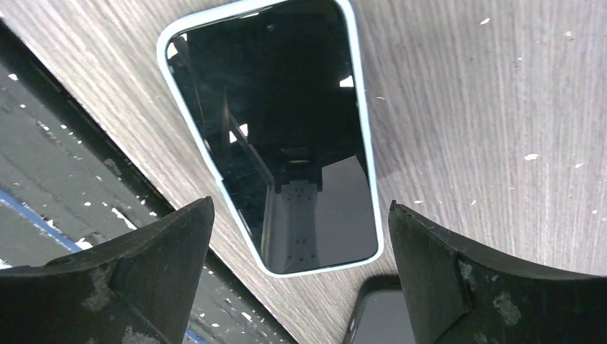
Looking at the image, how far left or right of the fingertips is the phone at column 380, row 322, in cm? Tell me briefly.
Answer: Something like 6.0 centimeters to the right.
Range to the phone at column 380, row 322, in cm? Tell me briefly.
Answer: Around 23.2 centimeters.
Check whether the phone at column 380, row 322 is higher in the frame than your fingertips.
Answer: No.
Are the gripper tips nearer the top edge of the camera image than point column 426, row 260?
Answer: Yes.
